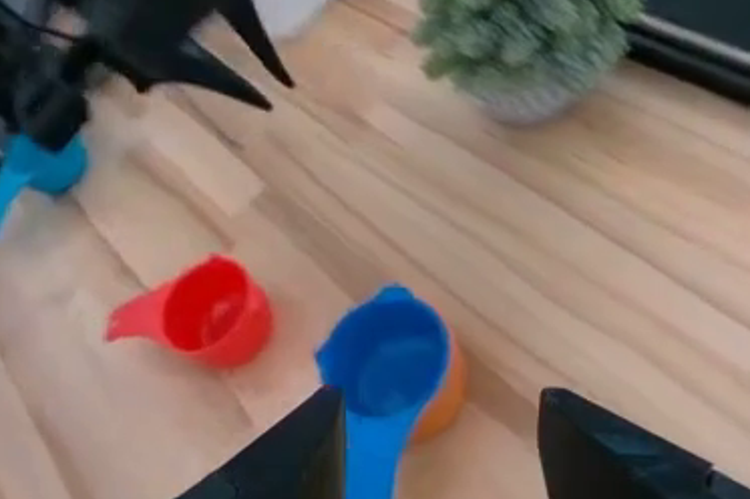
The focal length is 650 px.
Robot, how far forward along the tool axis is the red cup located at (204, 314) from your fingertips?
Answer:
About 0.367 m.
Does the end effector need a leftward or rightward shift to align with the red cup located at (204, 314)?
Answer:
Left.
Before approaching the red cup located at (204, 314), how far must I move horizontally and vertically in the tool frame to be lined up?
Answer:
Left: 0.152 m; down: 0.130 m.
